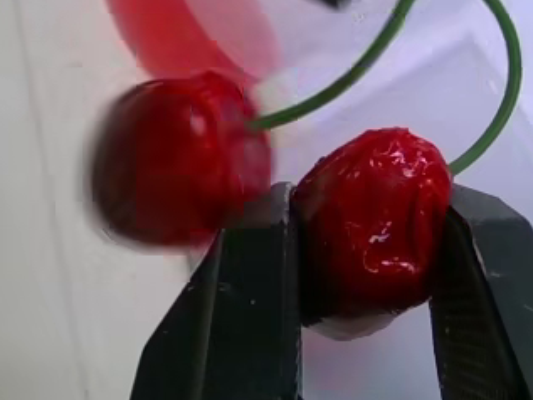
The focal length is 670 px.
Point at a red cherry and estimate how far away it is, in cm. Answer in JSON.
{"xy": [180, 160], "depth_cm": 9.1}
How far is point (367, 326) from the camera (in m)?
0.087
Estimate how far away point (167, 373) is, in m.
0.062
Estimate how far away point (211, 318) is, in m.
0.066
